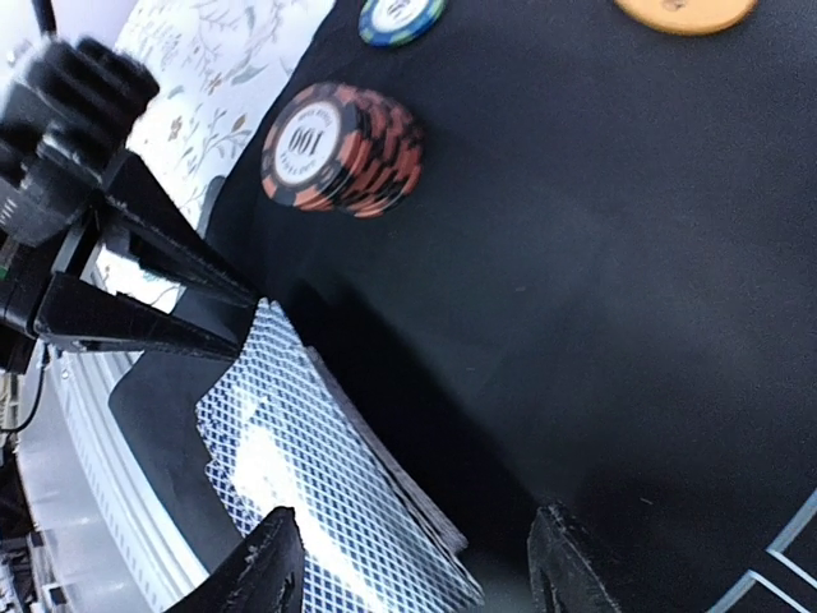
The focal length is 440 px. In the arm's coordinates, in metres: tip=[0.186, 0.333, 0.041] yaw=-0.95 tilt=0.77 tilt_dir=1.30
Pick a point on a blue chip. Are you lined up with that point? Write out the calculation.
Blue chip: pixel (389, 22)
Going straight down, the gripper lands at: (469, 493)
Error right in the picture ≈ -0.022 m
Error up in the picture ≈ 0.170 m
Picture right, in the arm's axes = (cos(yaw), sin(yaw)) = (cos(-0.95), sin(-0.95)) = (0.582, -0.813)
Picture up, in the arm's axes = (-sin(yaw), cos(yaw)) = (0.813, 0.582)
Move = error right · picture right + error up · picture up = -0.022 · (0.582, -0.813) + 0.170 · (0.813, 0.582) = (0.125, 0.117) m
Target = tip + move = (0.186, 0.333) + (0.125, 0.117) = (0.311, 0.450) m
Distance to move = √(0.125² + 0.117²) = 0.171 m
Lined up (within 0.02 m)? 0.171 ≥ 0.02, so no
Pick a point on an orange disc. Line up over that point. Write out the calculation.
Orange disc: pixel (691, 18)
Going straight down, the gripper lands at: (469, 493)
Error right in the picture ≈ 0.082 m
Error up in the picture ≈ 0.132 m
Picture right, in the arm's axes = (cos(yaw), sin(yaw)) = (cos(-0.95), sin(-0.95)) = (0.582, -0.813)
Picture up, in the arm's axes = (-sin(yaw), cos(yaw)) = (0.813, 0.582)
Move = error right · picture right + error up · picture up = 0.082 · (0.582, -0.813) + 0.132 · (0.813, 0.582) = (0.155, 0.010) m
Target = tip + move = (0.186, 0.333) + (0.155, 0.010) = (0.341, 0.343) m
Distance to move = √(0.155² + 0.010²) = 0.155 m
Lined up already (within 0.02 m)? 0.155 ≥ 0.02, so no
